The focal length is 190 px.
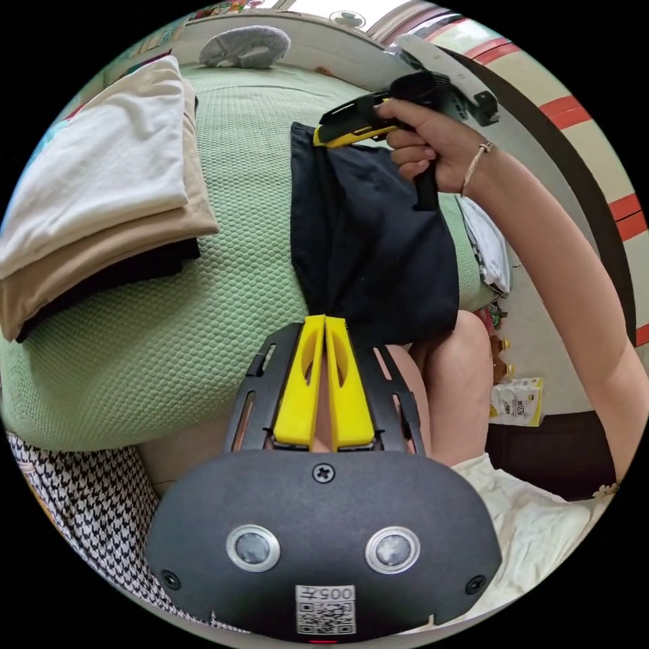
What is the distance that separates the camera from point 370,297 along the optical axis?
0.879 ft

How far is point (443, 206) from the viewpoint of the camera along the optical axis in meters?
0.449

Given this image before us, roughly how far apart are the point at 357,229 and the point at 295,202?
10.1 centimetres

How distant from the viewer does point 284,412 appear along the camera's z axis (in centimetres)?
6.9

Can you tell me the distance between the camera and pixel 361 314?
10.39 inches

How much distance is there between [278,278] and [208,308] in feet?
0.301

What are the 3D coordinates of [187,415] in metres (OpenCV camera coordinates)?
(-0.173, 0.106, 0.181)

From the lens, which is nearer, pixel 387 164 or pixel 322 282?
pixel 322 282

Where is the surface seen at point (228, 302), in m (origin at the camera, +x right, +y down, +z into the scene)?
(-0.114, -0.030, 0.199)

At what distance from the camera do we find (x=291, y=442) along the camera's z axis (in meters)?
0.062

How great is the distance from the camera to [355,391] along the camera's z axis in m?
0.079

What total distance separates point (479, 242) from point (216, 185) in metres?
0.738

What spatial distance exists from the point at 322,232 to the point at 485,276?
579mm

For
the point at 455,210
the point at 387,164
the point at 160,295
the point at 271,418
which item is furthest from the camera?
the point at 455,210

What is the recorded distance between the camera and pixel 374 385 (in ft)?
0.268

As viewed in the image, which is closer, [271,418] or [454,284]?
[271,418]

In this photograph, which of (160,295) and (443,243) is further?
(443,243)

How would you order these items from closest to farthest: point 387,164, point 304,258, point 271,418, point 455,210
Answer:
point 271,418
point 304,258
point 387,164
point 455,210

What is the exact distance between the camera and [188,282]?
0.180 metres

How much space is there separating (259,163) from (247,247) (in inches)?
6.48

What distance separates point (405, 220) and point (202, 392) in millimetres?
421

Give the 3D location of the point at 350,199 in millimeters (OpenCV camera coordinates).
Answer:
(38, -211, 265)

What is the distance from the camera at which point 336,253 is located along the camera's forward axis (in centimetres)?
25.1
